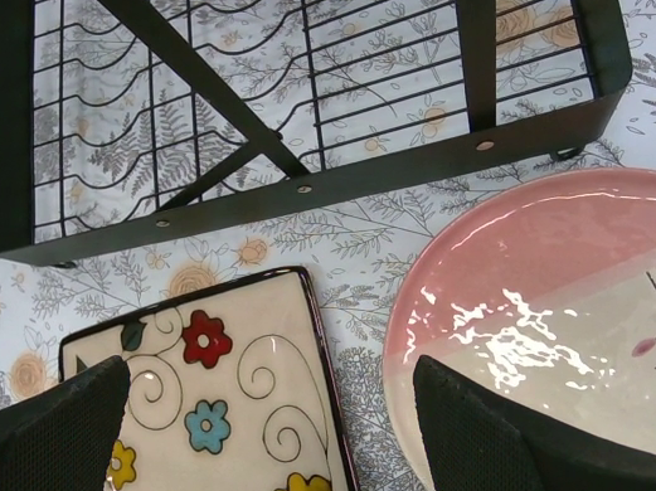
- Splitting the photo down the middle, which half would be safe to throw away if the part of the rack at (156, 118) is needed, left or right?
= right
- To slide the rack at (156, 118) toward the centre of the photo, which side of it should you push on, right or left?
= left
